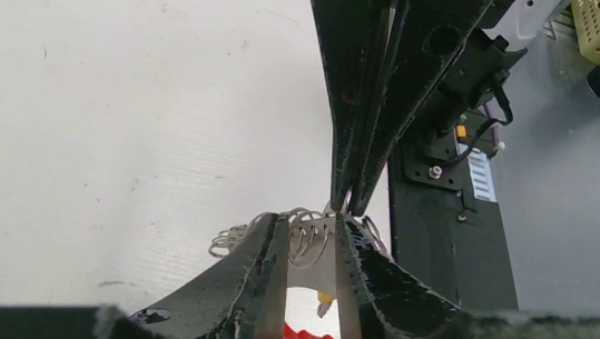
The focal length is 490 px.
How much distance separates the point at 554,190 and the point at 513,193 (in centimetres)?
6.7

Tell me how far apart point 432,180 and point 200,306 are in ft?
1.510

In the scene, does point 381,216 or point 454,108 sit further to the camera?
point 454,108

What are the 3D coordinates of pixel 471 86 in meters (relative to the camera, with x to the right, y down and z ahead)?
(0.177, -0.086, 0.490)

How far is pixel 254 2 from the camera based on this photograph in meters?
0.582

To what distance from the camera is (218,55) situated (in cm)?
51.9

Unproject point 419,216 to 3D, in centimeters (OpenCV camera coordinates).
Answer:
(12.1, 4.7, 48.6)

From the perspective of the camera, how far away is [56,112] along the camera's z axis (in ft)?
1.399

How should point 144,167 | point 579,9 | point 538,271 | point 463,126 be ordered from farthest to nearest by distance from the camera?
point 579,9, point 463,126, point 538,271, point 144,167

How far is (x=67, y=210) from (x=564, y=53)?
733 millimetres

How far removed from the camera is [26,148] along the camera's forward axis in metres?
0.402

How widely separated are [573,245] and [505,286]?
126 millimetres

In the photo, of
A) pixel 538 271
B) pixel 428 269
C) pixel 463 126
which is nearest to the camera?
pixel 428 269

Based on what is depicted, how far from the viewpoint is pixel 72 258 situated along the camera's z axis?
14.48 inches

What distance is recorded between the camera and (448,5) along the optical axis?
0.114 m

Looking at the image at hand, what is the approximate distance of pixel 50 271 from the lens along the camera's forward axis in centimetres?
35.9

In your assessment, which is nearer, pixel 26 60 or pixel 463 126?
pixel 26 60

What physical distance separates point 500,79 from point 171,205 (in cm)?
34.6

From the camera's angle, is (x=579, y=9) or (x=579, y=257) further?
(x=579, y=9)

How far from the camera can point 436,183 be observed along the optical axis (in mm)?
510

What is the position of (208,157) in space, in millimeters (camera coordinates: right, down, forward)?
(-84, -11, 449)

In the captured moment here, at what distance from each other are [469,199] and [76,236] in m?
0.382

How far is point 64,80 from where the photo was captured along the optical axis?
446 mm
